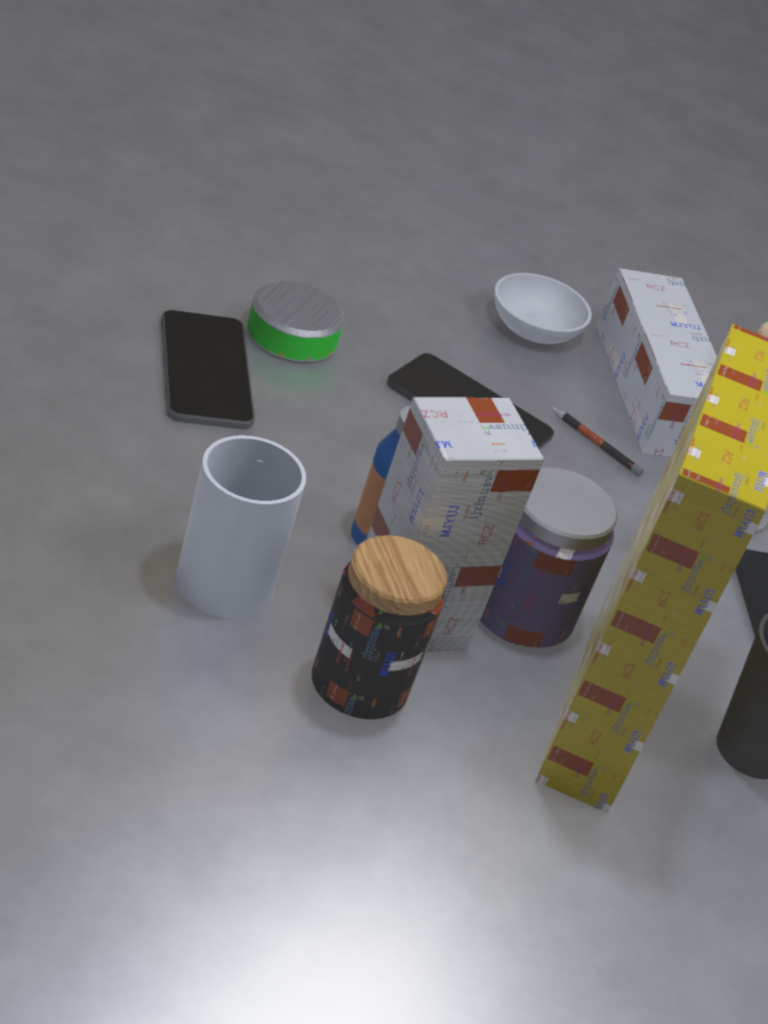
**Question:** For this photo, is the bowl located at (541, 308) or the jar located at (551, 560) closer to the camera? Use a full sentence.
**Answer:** Looking at the bowl located at (541, 308) and the jar located at (551, 560), the camera sits closer to the jar.

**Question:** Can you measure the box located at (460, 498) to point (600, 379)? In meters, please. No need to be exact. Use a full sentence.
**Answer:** The estimated distance from point (600, 379) to the box located at (460, 498) is 0.5 metres.

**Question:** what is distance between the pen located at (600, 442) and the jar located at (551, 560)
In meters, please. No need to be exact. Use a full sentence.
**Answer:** Between the pen located at (600, 442) and the jar located at (551, 560), the distance is 0.3 metres.

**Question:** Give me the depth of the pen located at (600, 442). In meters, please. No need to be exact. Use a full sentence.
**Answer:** In camera coordinates, the pen located at (600, 442) has a depth of 1.5 metres.

